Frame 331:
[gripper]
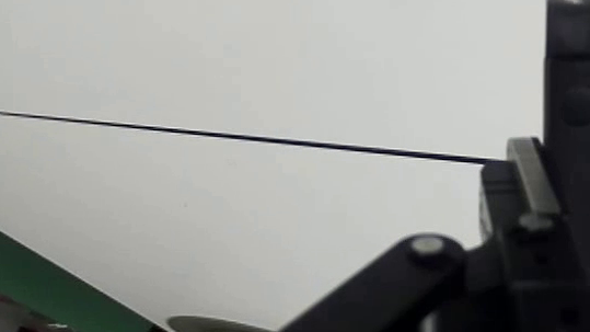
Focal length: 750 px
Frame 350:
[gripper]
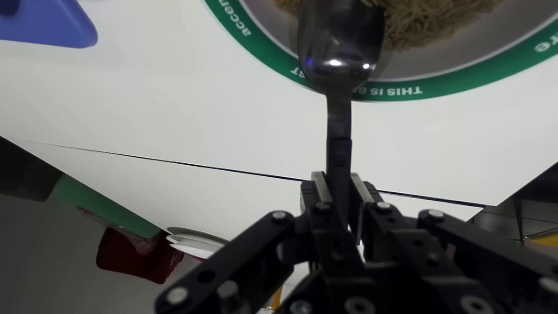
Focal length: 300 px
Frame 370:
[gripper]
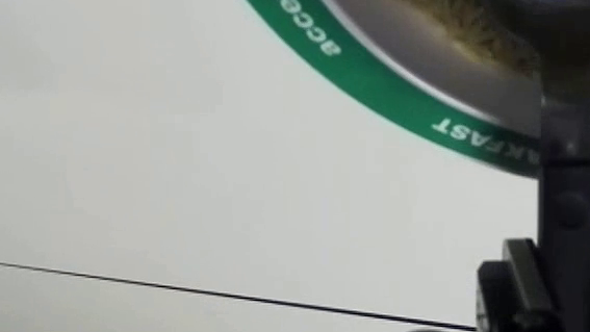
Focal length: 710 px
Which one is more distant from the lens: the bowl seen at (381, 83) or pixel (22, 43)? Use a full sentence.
Of the pair the bowl seen at (381, 83) and pixel (22, 43), the one farther out is pixel (22, 43).
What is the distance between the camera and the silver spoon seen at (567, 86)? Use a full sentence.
In camera coordinates, the silver spoon seen at (567, 86) has a depth of 14.1 centimeters.
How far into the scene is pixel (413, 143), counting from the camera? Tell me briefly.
Pixel (413, 143) sits 25.7 centimeters from the camera.
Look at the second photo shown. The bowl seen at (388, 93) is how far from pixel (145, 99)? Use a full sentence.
The actual distance between pixel (145, 99) and the bowl seen at (388, 93) is close to 24.8 centimeters.
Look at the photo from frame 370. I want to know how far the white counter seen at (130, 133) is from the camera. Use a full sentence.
Along the camera's viewing axis, the white counter seen at (130, 133) is 31.1 centimeters out.
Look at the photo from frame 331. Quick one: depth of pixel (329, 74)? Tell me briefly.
The distance between the lens and pixel (329, 74) is 35.1 centimeters.
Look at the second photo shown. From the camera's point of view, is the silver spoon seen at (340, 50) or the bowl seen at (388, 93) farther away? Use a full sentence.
Seen from the camera, of the bowl seen at (388, 93) and the silver spoon seen at (340, 50) the further one is the bowl.
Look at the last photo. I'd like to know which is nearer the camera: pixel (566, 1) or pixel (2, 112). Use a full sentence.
Pixel (566, 1) and pixel (2, 112) differ in depth, and the closer of them is pixel (566, 1).
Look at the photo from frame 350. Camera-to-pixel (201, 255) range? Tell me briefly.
The distance between the lens and pixel (201, 255) is 103.8 centimeters.
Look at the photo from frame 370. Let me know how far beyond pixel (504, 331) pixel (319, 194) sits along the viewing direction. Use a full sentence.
The depth offset of pixel (319, 194) relative to pixel (504, 331) is 19.4 centimeters.
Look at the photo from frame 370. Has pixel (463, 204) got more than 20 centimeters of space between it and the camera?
Yep
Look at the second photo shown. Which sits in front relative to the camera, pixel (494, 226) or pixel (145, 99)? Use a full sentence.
Between pixel (145, 99) and pixel (494, 226), the nearer to the camera turns out to be pixel (145, 99).
